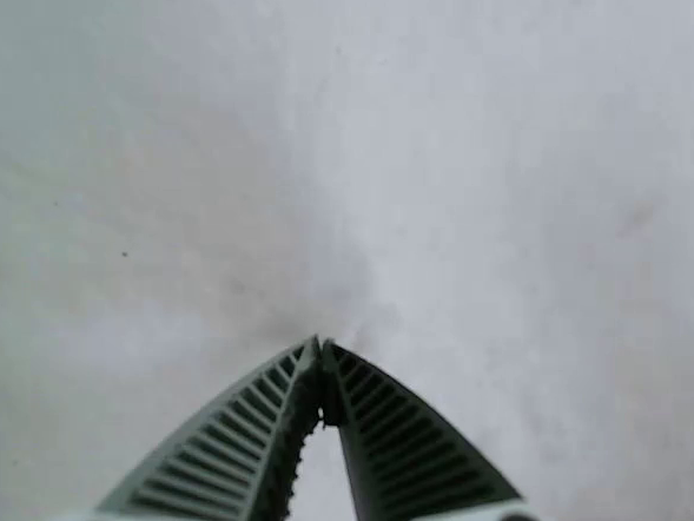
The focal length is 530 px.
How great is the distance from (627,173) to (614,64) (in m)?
0.023

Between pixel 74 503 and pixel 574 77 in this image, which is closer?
pixel 574 77

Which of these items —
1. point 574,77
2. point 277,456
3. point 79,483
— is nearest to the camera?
point 277,456

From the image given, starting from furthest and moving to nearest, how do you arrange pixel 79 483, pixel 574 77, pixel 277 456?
pixel 79 483, pixel 574 77, pixel 277 456

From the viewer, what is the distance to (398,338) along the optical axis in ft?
0.416

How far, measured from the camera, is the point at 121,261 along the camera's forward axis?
0.123 meters

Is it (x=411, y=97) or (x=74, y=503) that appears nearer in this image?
(x=411, y=97)

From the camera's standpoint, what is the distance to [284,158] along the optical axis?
117mm

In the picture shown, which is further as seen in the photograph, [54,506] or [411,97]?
[54,506]

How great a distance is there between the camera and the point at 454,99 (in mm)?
114

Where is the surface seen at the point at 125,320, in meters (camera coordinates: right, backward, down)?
(-0.052, -0.126, 0.014)

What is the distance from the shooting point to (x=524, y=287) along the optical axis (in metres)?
0.124

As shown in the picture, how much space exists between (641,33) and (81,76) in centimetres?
11.8

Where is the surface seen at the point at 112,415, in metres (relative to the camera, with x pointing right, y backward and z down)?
(-0.058, -0.132, 0.038)

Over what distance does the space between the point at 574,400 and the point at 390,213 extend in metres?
0.065

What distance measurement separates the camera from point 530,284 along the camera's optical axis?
123 mm

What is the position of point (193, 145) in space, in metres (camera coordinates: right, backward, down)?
(-0.033, -0.117, -0.025)

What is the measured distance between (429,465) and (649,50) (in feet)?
0.313

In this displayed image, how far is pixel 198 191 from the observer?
119 millimetres

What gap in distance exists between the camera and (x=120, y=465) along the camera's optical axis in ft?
0.443

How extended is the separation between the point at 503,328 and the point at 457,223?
2.8 centimetres

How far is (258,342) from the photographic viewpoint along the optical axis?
0.127 m

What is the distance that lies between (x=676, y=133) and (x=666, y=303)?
39 millimetres
